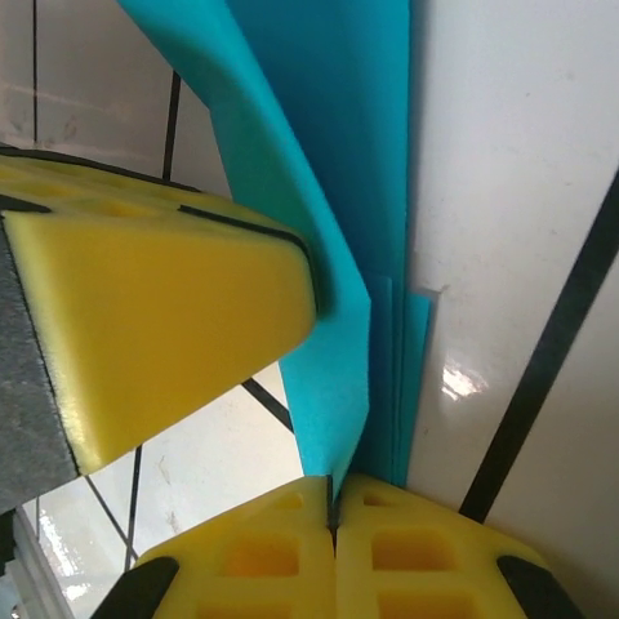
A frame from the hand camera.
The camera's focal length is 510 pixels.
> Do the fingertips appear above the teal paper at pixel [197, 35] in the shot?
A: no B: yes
A
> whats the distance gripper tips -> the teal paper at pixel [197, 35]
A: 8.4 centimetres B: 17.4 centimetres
A
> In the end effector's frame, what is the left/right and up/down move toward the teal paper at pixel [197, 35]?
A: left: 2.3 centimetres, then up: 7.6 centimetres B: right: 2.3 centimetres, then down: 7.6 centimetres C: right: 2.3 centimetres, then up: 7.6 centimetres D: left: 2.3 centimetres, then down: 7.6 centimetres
A
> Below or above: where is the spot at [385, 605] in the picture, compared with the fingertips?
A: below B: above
A
